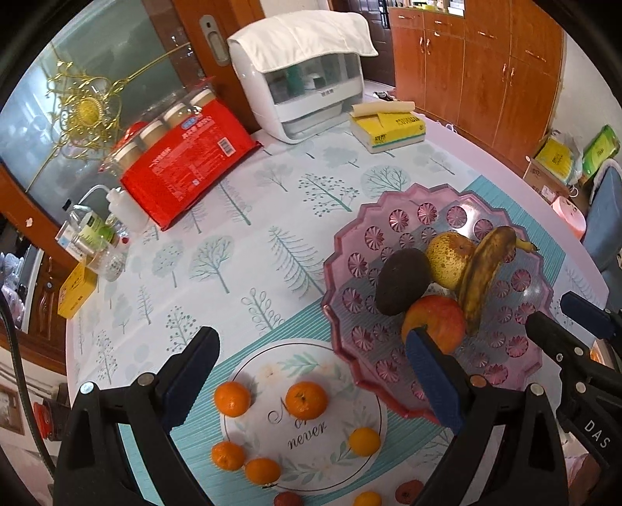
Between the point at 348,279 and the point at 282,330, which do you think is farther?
the point at 282,330

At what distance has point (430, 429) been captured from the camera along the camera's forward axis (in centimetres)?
19.6

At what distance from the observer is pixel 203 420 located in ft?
0.816

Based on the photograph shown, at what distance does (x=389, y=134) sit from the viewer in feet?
1.292

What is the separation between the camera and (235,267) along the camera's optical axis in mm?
359

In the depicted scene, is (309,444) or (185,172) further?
(185,172)

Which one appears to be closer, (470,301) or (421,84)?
(470,301)

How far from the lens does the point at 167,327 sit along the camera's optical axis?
0.332 metres

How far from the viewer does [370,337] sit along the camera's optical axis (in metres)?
0.233

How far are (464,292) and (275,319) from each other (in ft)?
0.753

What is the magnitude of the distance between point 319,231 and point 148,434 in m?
0.336

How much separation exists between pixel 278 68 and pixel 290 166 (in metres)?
0.204

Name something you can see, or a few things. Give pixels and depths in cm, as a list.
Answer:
- avocado (400, 286): 23.3 cm
- white printed plate (331, 374): 25.6 cm
- spotted banana (482, 276): 19.3 cm
- yellow pear (447, 259): 23.2 cm
- white appliance (299, 78): 37.3 cm
- red apple (435, 321): 20.2 cm

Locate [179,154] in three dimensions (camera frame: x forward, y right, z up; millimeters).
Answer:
(389, -259, 217)

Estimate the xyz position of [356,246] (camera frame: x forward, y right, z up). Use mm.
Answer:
(271, 54, 20)

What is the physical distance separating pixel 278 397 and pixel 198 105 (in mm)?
551

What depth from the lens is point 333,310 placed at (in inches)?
8.78

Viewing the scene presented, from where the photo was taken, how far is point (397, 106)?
379mm
